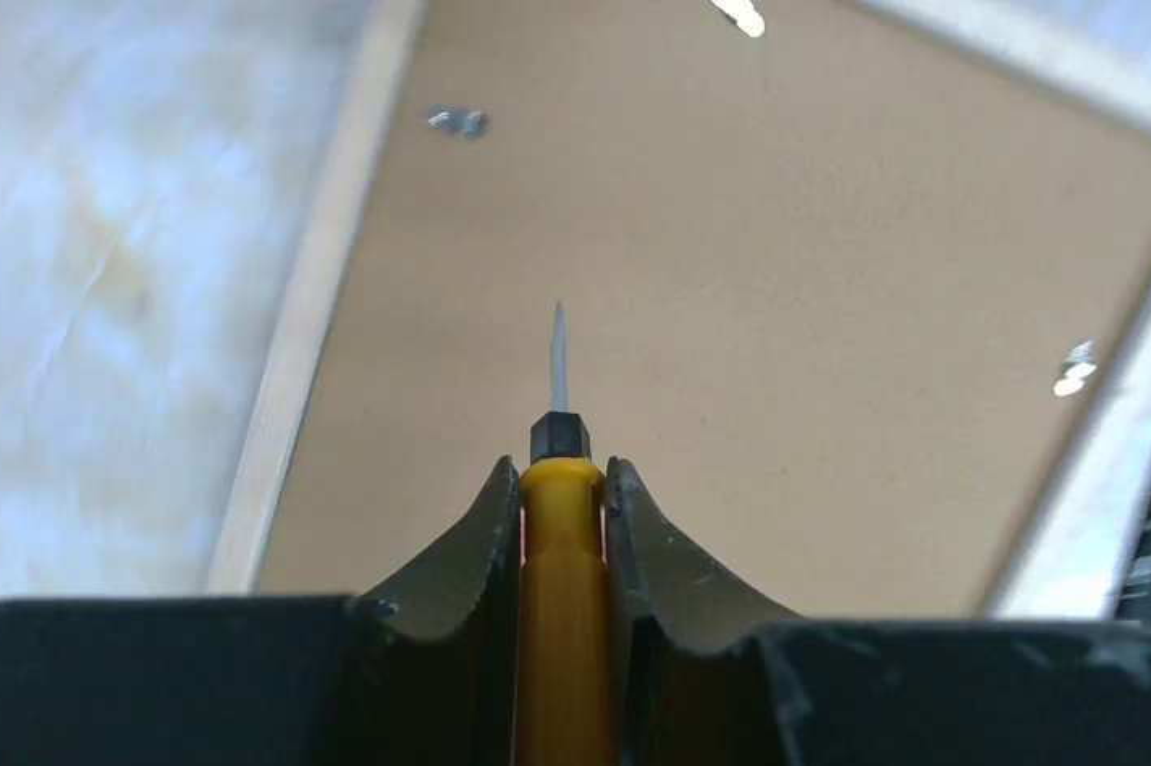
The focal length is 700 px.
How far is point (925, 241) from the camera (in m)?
0.281
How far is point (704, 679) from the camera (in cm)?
5.0
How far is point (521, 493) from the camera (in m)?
0.128
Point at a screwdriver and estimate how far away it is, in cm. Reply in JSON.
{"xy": [564, 718], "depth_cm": 8.8}
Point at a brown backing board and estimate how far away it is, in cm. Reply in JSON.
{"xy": [831, 225], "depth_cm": 27.5}
